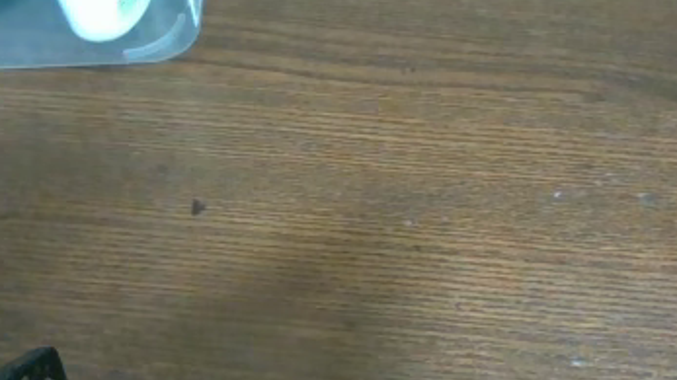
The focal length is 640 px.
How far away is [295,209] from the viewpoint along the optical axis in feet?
0.729

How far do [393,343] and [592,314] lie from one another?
65 mm

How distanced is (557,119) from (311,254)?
0.109 meters

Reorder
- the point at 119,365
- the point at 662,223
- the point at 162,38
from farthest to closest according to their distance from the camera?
the point at 162,38
the point at 662,223
the point at 119,365

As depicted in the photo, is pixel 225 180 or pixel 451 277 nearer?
pixel 451 277

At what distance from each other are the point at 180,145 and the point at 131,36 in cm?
4.6

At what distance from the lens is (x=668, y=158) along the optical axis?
23.1cm

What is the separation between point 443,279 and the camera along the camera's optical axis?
0.683 ft

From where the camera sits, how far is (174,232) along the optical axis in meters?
0.219

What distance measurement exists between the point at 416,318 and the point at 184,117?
11.5 cm

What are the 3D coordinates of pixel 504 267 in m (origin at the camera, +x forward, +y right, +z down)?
(0.210, 0.055, 0.026)

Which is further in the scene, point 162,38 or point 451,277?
point 162,38

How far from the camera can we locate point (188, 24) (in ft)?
0.807

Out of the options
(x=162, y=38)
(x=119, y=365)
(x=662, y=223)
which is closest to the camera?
(x=119, y=365)

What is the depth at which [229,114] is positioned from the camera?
0.800ft

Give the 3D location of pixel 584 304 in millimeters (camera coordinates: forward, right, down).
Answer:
(203, 80, 37)

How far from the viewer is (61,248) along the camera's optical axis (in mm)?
216

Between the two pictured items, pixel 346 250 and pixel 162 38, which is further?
pixel 162 38

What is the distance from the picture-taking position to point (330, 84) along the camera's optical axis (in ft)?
0.823

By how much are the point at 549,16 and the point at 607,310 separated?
0.134 m

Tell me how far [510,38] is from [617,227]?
0.094 meters

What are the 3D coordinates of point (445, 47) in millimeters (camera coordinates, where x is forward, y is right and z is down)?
(260, 45, -60)

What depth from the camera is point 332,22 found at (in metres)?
0.269
